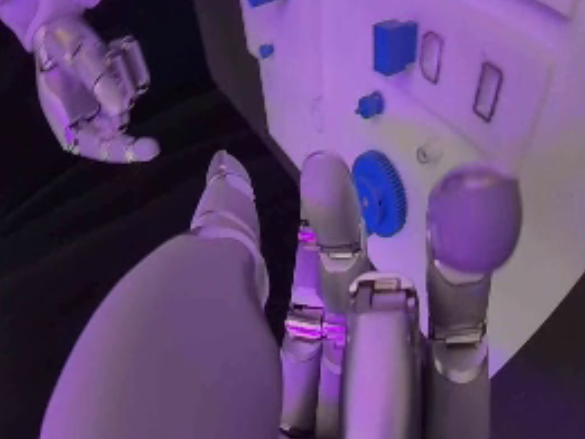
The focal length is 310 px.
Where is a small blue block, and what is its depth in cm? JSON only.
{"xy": [395, 41], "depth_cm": 13.7}
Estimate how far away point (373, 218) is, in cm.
23.9
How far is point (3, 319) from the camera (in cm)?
78.0
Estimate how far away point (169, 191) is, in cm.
90.6
